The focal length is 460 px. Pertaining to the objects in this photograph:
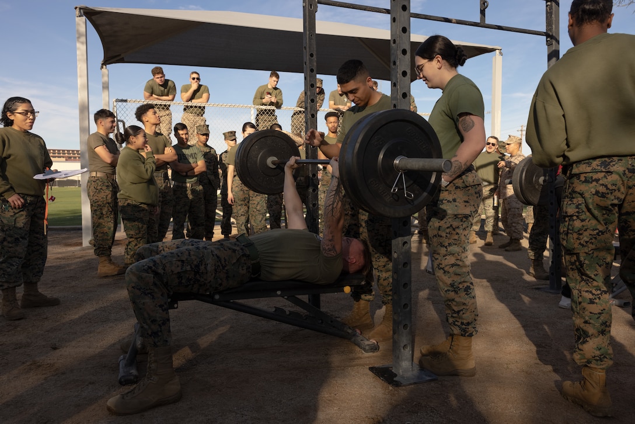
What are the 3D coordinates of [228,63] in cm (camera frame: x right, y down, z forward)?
(-190, -317, 983)

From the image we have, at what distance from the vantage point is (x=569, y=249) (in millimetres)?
2266

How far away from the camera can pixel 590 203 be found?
2.17 meters

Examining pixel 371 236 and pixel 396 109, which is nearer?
pixel 396 109

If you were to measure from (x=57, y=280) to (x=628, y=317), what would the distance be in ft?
18.6

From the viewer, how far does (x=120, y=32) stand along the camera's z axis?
794 cm

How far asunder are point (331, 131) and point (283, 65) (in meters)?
3.74

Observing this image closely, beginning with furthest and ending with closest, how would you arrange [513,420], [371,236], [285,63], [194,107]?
[285,63] > [194,107] > [371,236] > [513,420]

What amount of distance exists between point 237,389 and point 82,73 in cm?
681

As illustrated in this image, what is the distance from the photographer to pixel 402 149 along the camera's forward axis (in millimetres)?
2252

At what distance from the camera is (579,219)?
87.0 inches

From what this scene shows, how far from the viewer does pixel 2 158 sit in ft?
13.1

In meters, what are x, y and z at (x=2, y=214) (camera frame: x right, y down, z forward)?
(-2.68, 0.02, 3.93)

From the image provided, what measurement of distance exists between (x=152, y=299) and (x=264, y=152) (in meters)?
1.76

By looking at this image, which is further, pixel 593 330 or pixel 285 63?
pixel 285 63

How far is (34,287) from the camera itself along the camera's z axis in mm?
4238

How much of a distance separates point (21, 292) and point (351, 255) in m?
3.78

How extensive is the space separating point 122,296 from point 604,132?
13.8ft

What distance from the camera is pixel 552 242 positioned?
4.49 metres

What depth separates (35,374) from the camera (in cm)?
275

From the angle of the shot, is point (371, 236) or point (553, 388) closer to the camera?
point (553, 388)

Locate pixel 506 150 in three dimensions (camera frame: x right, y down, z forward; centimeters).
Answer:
(308, -99, 752)

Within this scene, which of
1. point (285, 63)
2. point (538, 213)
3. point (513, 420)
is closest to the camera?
point (513, 420)
